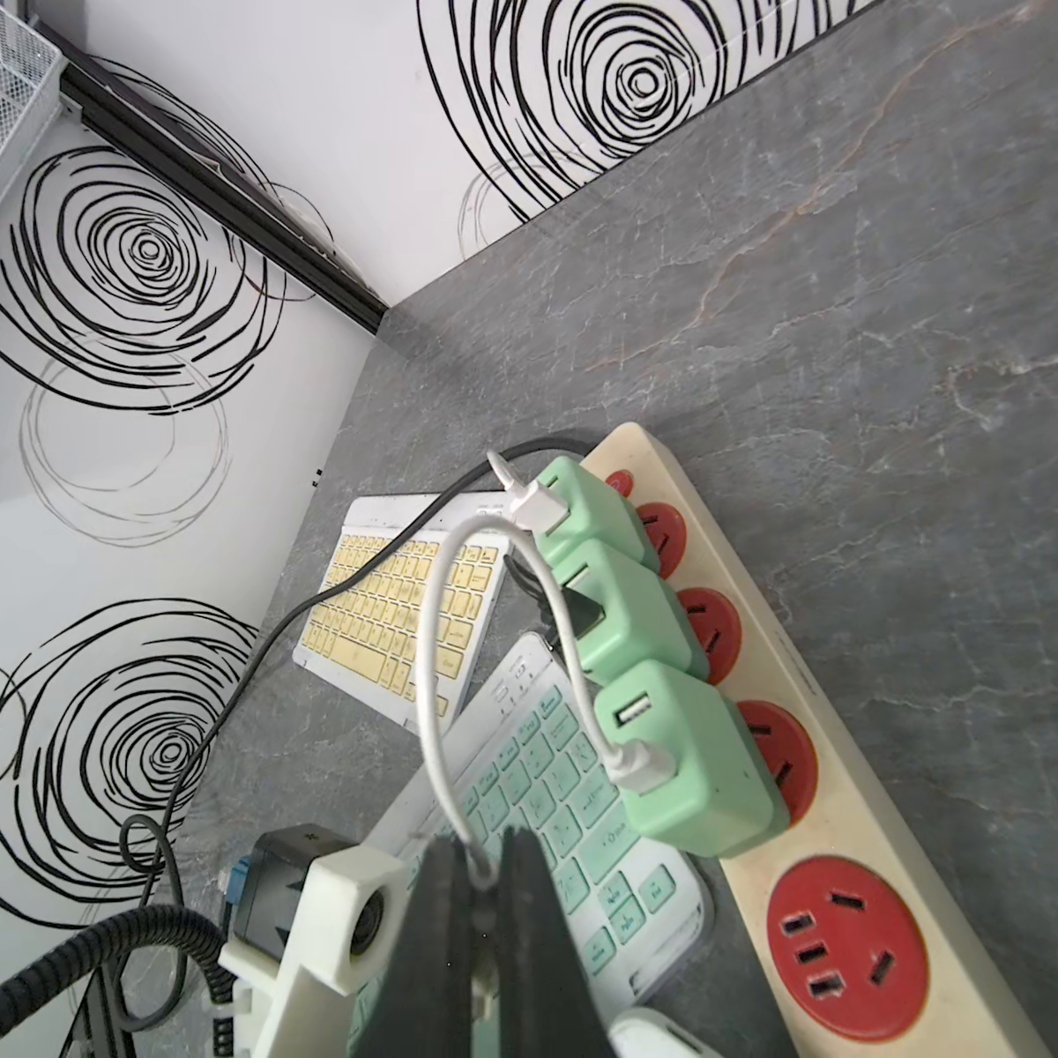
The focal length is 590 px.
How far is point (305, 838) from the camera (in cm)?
20.1
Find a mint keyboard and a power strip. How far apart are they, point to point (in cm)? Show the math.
Mint keyboard: at (532, 780), depth ≈ 27.6 cm
Power strip: at (884, 979), depth ≈ 14.0 cm
Gap in the image plane ≈ 7.3 cm
Depth gap = 27.6 - 14.0 = 13.6 cm
Straight-line distance = sqrt(gap in the image plane^2 + depth gap^2) = sqrt(7.3^2 + 13.6^2) = 15.4 cm
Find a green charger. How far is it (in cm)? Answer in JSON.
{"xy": [714, 809], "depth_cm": 14.3}
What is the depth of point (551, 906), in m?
0.076
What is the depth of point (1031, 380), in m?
0.191
